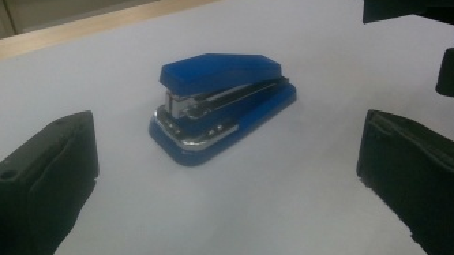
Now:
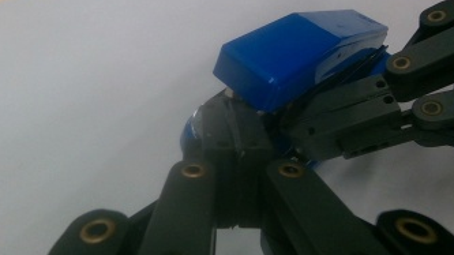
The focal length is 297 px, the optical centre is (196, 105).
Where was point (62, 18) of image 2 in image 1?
[78, 60]
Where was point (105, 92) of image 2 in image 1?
[100, 102]
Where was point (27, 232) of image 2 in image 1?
hidden
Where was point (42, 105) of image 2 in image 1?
[59, 107]
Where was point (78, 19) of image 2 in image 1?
[89, 61]
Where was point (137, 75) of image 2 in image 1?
[122, 94]
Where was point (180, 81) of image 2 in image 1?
[150, 98]
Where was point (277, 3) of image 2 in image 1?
hidden
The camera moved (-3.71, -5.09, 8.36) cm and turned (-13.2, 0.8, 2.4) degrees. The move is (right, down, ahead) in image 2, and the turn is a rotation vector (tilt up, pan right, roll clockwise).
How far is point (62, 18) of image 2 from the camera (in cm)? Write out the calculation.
In image 1: (78, 60)
Lens distortion: small
Corrected for the turn = (78, 60) rotated by (13.2, -0.8, -2.4) degrees = (62, -9)
Disparity in y = -9 − 18 = -27 px
Pixels from centre = -9 − 105 = -114 px
Depth = (focal length × move down − pixels from centre × move ahead) ÷ disparity = (297 × (-5.09) − (-114) × 8.36) ÷ (-27) = (-1511.73 − (-953.04)) ÷ (-27) = -558.69 ÷ (-27) = 20.7 cm
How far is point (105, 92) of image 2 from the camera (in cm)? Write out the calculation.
In image 1: (100, 102)
Lens distortion: small
Corrected for the turn = (100, 102) rotated by (13.2, -0.8, -2.4) degrees = (91, 36)
Disparity in y = 36 − 92 = -56 px
Pixels from centre = 36 − 105 = -69 px
Depth = (focal length × move down − pixels from centre × move ahead) ÷ disparity = (297 × (-5.09) − (-69) × 8.36) ÷ (-56) = (-1511.73 − (-576.84)) ÷ (-56) = -934.89 ÷ (-56) = 16.7 cm
